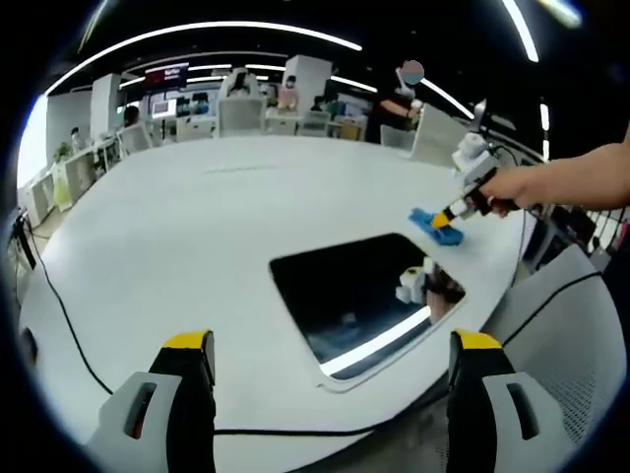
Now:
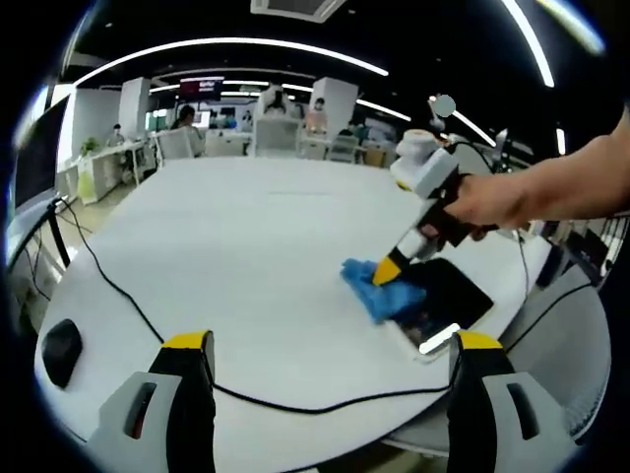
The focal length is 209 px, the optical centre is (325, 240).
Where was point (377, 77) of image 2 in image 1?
[350, 52]
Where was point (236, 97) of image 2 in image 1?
[205, 82]
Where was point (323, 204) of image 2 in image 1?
[260, 178]
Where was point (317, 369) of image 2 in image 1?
hidden
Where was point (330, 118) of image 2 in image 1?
[301, 95]
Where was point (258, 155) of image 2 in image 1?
[222, 136]
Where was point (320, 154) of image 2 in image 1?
[290, 130]
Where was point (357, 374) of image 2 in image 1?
[235, 395]
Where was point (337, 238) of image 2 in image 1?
[259, 216]
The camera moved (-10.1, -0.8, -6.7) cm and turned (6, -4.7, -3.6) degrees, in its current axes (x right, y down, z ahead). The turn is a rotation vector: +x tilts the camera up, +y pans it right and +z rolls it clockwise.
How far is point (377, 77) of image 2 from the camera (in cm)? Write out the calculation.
Match in image 1: (350, 52)
Lens distortion: too large to triangulate
Estimated depth ≈ 362.9 cm
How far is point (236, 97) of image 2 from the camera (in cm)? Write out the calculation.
Match in image 1: (205, 82)
Lens distortion: too large to triangulate
Estimated depth ≈ 396.6 cm
